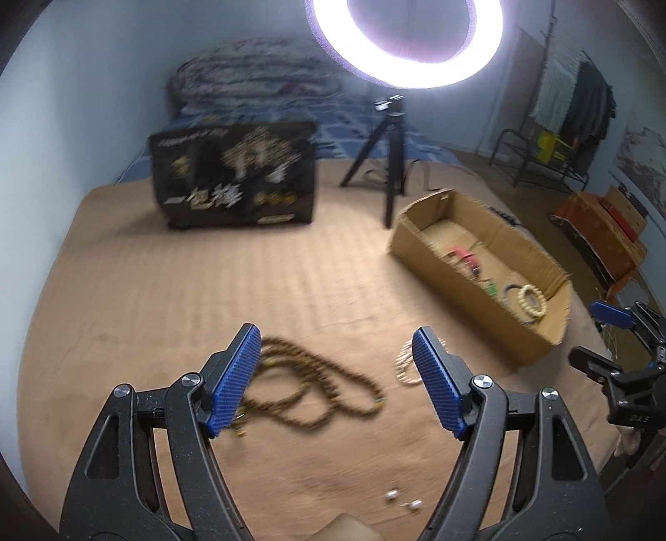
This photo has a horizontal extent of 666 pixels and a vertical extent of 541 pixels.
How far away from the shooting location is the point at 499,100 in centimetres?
146.7

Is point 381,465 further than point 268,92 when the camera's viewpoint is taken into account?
No

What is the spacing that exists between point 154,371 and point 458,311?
0.350 metres

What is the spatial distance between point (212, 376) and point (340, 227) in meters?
0.318

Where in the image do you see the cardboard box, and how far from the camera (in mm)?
(474, 287), 246 mm

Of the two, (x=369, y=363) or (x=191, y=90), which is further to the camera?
(x=191, y=90)

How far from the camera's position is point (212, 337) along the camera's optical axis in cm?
23.3

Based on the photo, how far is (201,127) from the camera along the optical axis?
0.257m

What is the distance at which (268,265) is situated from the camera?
1.010 ft

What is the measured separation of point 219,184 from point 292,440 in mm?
310

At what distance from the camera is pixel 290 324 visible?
257 millimetres

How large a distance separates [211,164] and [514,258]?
1.549 ft

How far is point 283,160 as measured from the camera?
1.013 feet

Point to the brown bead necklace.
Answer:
(316, 391)

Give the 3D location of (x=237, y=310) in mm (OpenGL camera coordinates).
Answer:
(-103, -51, -259)

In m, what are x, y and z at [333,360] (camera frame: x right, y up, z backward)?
(-0.001, -0.094, -0.235)

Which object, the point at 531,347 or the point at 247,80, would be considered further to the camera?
the point at 247,80

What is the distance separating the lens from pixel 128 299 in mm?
238

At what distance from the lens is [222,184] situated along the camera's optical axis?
1.012 feet
